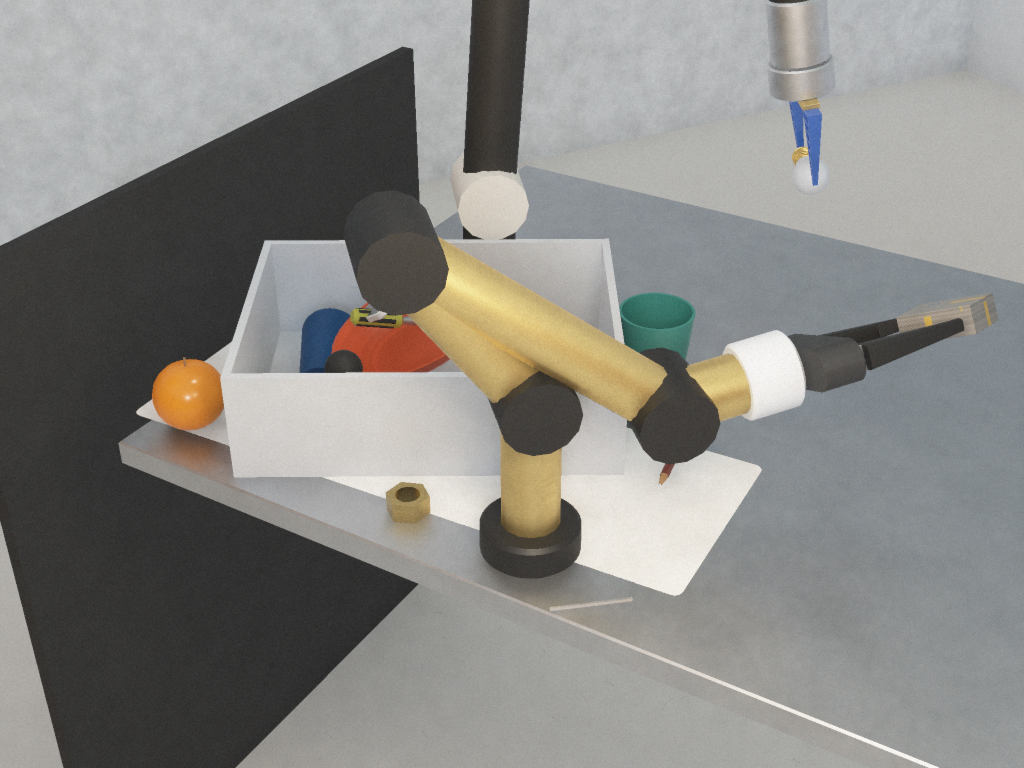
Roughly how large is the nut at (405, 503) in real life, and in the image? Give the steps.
True span ≈ 4.2 cm
Opposite edges: (386, 503), (429, 503)
Apparent span = 429 - 386 = 43 px
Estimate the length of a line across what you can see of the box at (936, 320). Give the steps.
True span ≈ 8.8 cm
Opposite edges: (899, 327), (996, 311)
Apparent span = √((996 - 899)² + (327 - 311)²) = 98 px
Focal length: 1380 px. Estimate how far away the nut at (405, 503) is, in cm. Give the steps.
Distance from the camera = focal length × true span / apparent span = 1380 × 4.2 / 43 = 134.8 cm
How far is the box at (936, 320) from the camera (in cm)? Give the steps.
Distance from the camera = focal length × true span / apparent span = 1380 × 8.8 / 98 = 123.9 cm
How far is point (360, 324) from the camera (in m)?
1.461
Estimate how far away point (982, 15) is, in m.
4.858
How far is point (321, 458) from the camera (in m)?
1.397
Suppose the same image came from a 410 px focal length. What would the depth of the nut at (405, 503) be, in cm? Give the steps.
Distance from the camera = focal length × true span / apparent span = 410 × 4.2 / 43 = 40.0 cm
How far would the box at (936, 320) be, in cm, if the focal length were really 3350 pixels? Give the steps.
Distance from the camera = focal length × true span / apparent span = 3350 × 8.8 / 98 = 300.8 cm
